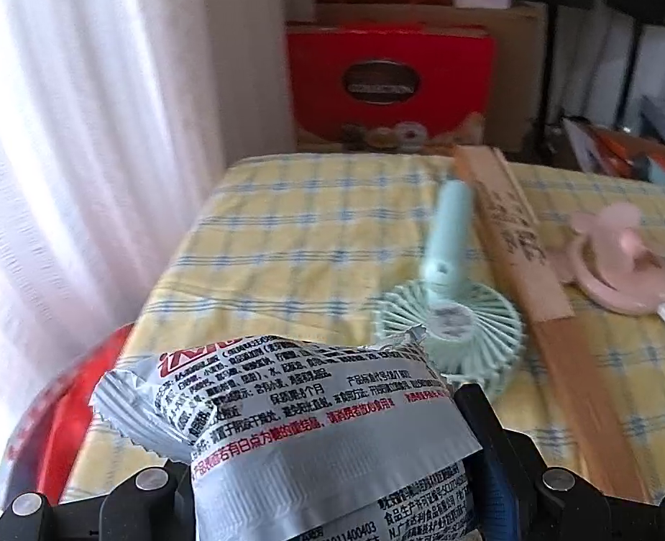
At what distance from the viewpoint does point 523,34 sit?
59.7 centimetres

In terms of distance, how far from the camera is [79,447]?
1.079 feet

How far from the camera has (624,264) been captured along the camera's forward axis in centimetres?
24.2

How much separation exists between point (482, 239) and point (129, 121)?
0.31 m

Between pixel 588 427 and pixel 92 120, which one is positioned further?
pixel 92 120

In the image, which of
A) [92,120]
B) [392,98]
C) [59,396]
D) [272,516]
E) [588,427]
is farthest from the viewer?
[392,98]

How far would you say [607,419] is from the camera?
18.4cm

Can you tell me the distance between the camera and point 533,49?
2.003 ft

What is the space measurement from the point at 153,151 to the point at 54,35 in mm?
148

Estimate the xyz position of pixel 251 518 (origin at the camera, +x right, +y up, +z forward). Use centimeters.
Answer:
(-1.3, -3.8, 6.0)

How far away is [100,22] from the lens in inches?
11.11

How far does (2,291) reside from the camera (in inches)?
13.27

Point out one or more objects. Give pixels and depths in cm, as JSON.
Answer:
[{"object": "folded wooden fan", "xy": [538, 278], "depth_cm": 24.8}, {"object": "pink handheld fan", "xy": [645, 278], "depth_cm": 24.7}, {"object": "silver snack packet", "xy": [315, 465], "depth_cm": 6.9}, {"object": "red bag", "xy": [52, 436], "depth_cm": 33.0}, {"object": "green handheld fan", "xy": [448, 314], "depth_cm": 22.9}]

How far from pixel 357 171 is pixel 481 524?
0.34 m

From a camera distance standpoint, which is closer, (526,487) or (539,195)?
(526,487)

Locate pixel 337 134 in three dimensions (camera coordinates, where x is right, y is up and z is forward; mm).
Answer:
(7, 216, 680)

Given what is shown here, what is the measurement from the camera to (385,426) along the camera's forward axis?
0.258 feet

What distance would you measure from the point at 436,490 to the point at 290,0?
0.71 meters
